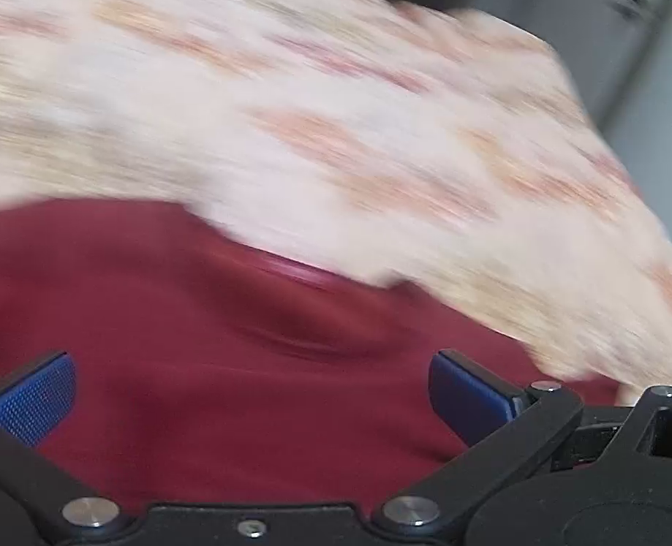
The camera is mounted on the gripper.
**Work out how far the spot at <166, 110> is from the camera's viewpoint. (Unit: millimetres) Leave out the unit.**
499

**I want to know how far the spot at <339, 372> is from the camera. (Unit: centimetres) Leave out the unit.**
33.0

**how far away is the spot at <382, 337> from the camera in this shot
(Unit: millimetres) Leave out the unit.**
357

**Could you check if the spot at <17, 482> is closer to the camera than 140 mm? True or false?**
True.

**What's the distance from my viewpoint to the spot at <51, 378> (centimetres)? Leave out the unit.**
11.6

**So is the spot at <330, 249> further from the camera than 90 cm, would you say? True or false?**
False.

